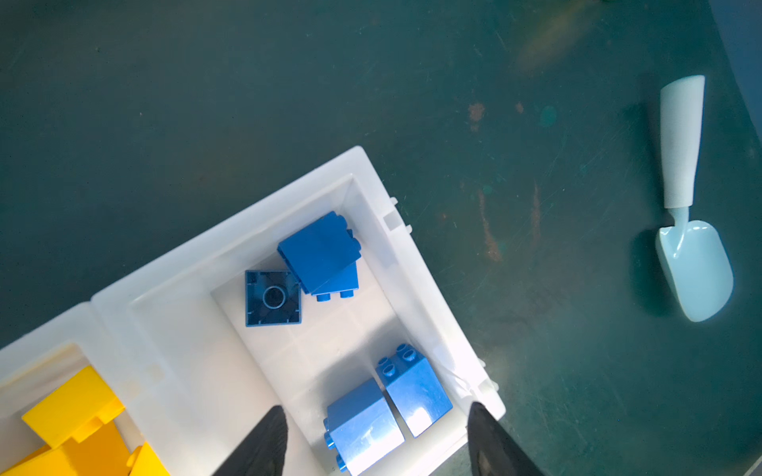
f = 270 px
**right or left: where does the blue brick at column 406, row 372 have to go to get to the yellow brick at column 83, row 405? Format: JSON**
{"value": "left"}

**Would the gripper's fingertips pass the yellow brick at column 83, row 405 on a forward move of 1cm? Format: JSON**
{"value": false}

